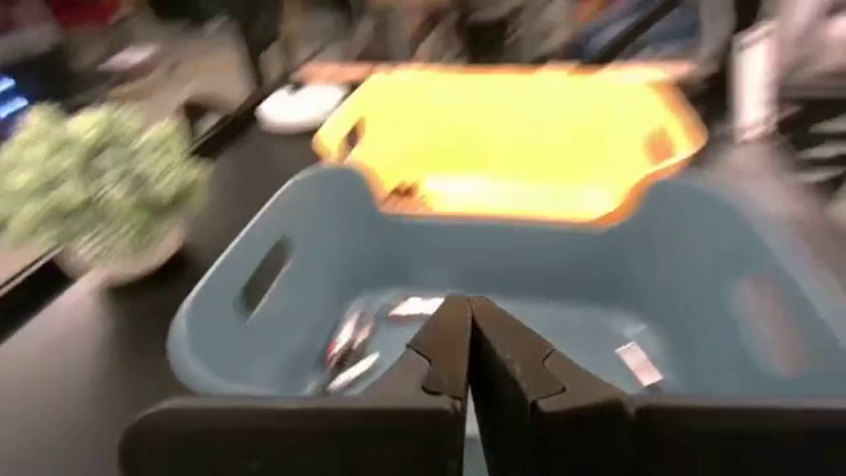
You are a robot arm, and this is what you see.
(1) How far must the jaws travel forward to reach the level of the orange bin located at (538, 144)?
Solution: Approximately 38.1 cm
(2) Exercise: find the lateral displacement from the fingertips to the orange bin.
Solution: Right by 11.0 cm
